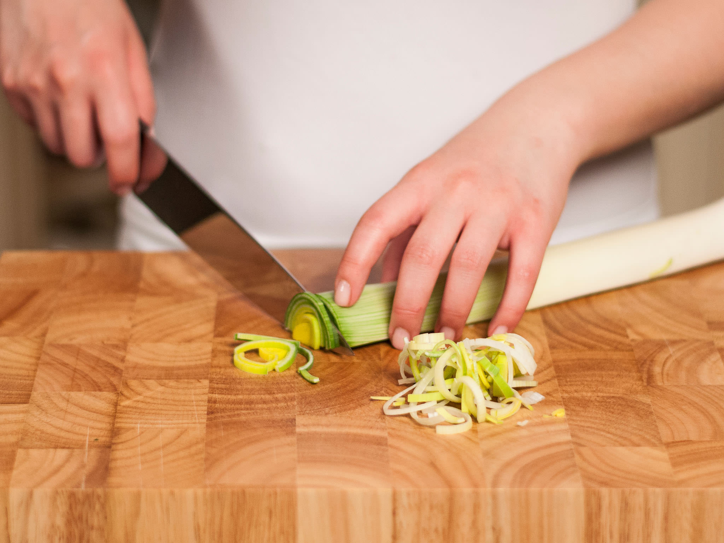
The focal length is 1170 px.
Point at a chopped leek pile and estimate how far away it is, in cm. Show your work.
Location: (463, 381)
Opposite edges: (372, 397), (534, 372)
Span in pixels = √((534 − 372)² + (397 − 372)²) = 164 px
Actual span ≈ 7.5 cm
Depth = focal length × actual span / span in pixels = 1170 × 7.5 / 164 = 53.5 cm
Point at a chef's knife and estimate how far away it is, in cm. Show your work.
Location: (223, 240)
Opposite edges: (140, 132), (353, 353)
Span in pixels = √((353 − 140)² + (353 − 132)²) = 307 px
Actual span ≈ 16.6 cm
Depth = focal length × actual span / span in pixels = 1170 × 16.6 / 307 = 63.3 cm
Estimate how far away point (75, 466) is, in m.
0.494
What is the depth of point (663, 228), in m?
0.646
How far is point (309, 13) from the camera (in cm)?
67.0
